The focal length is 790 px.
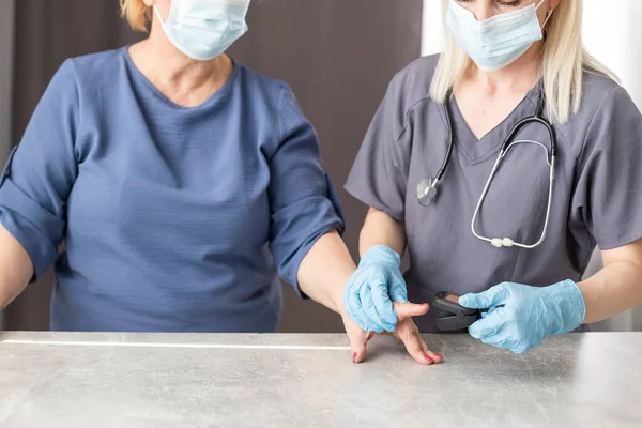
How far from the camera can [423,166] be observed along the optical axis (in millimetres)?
1550

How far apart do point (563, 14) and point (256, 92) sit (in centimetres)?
62

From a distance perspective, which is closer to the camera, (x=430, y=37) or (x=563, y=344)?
(x=563, y=344)

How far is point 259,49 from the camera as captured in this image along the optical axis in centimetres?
248

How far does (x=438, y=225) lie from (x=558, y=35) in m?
0.42

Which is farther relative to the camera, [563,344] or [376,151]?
[376,151]

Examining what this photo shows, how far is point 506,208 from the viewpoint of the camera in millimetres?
1475

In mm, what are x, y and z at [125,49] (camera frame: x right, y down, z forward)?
(-400, -336, 1622)

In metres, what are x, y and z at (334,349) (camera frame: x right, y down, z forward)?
(0.02, 0.22, 1.28)

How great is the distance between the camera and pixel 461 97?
5.17 feet

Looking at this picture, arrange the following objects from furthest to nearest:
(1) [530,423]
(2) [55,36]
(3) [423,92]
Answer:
(2) [55,36] → (3) [423,92] → (1) [530,423]

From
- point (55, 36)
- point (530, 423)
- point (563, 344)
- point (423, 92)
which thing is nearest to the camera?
point (530, 423)

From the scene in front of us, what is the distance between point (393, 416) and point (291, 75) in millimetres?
1647

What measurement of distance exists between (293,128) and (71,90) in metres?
0.44

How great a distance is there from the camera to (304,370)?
117 centimetres

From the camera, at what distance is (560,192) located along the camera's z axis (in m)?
1.45

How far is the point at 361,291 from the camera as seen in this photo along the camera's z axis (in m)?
1.27

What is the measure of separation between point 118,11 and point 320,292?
1.32 m

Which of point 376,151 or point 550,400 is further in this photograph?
point 376,151

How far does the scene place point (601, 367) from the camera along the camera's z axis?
1.23m

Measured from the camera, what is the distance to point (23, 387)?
1.07 metres

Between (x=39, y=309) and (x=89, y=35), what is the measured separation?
84cm

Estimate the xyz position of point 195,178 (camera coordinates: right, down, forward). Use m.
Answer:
(-0.24, -0.07, 1.54)
